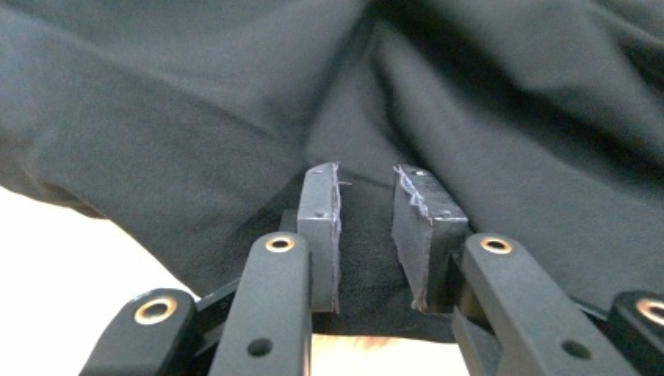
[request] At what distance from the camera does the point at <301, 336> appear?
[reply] Around 2.1 inches.
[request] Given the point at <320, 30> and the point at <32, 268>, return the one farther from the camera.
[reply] Farther: the point at <320, 30>
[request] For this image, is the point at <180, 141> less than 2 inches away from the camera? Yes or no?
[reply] No.
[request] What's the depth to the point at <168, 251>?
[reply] Depth: 4.4 inches.
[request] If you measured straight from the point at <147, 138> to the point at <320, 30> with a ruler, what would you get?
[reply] About 3.3 inches apart.
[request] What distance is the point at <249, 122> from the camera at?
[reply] 4.9 inches, roughly.
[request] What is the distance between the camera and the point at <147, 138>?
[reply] 4.7 inches or so.
